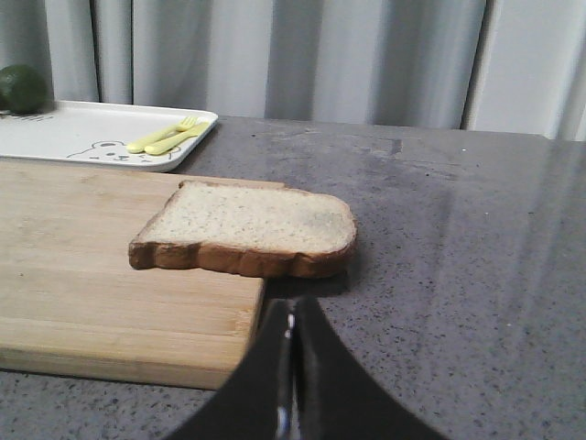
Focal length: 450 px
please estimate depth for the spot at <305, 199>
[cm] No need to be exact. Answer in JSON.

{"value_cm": 35}

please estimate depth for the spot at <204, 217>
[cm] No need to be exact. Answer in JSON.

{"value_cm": 31}

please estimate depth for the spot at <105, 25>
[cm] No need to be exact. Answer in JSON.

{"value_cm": 71}

